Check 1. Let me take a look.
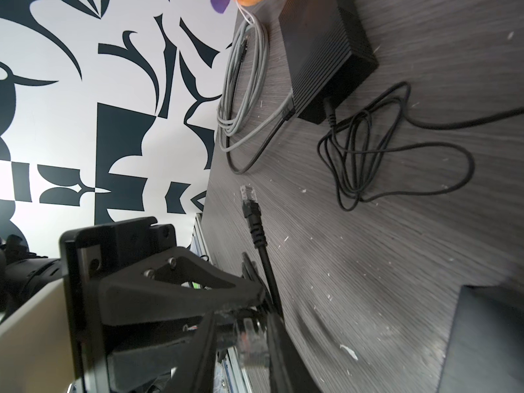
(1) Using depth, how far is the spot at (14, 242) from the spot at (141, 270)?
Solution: 6.0 inches
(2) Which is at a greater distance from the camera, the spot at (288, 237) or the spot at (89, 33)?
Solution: The spot at (89, 33)
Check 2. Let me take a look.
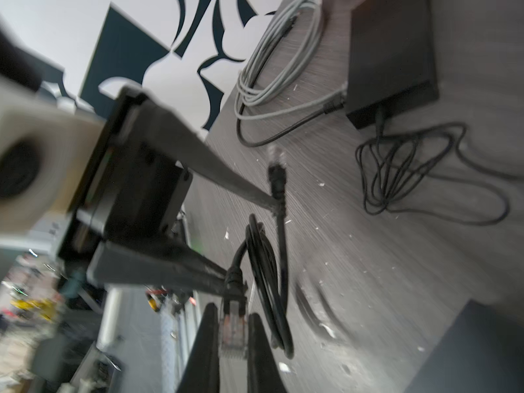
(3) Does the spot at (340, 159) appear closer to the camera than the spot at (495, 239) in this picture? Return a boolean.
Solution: False
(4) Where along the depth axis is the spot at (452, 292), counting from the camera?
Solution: 6.0 inches
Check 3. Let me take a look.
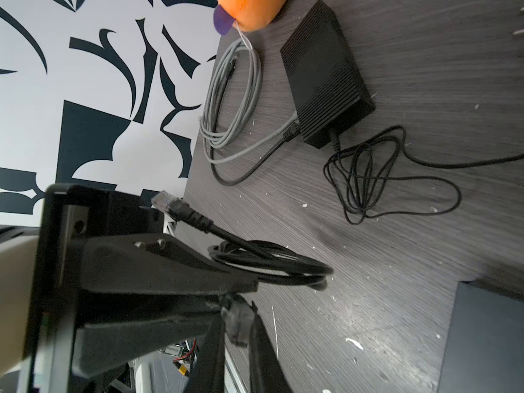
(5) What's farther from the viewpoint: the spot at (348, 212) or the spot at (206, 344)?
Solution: The spot at (348, 212)
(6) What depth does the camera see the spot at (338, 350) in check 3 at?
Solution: 8.6 inches
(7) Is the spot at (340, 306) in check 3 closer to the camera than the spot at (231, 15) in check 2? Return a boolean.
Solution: True
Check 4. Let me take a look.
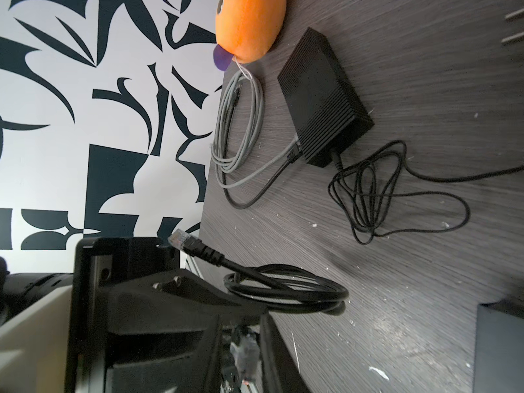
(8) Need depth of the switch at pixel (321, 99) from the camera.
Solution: 9.5 inches
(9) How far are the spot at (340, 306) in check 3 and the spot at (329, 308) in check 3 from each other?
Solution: 0.6 inches
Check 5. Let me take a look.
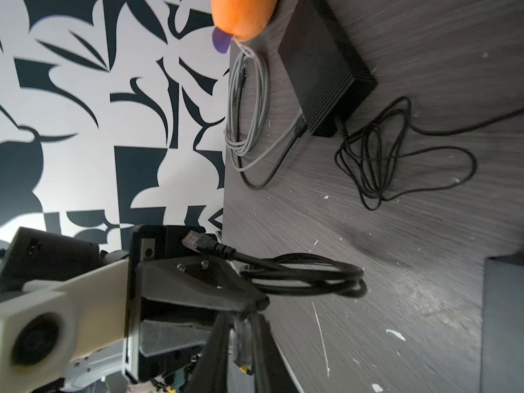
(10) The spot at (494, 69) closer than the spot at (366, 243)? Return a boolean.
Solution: True
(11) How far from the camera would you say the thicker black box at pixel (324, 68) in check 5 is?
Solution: 8.9 inches
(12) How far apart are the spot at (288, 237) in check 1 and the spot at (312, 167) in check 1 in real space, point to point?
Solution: 3.0 inches
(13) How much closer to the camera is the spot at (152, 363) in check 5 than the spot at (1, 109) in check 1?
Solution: 11.5 inches
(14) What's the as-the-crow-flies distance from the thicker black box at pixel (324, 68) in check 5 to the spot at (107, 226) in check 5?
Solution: 25.8 inches
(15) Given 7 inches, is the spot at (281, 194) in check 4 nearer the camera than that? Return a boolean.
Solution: False
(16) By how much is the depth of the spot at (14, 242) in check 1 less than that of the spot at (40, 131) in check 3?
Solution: 10.7 inches
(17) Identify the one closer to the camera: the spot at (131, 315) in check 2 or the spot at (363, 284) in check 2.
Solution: The spot at (363, 284) in check 2
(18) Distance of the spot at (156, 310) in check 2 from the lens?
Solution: 15.8 inches
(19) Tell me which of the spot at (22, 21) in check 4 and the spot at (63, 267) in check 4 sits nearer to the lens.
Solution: The spot at (22, 21) in check 4
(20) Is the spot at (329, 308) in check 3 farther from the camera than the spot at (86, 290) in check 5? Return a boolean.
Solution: True
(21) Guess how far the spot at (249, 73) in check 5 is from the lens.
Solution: 17.6 inches
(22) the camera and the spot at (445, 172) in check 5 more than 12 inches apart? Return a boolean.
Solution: False
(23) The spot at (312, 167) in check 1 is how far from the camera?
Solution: 9.1 inches
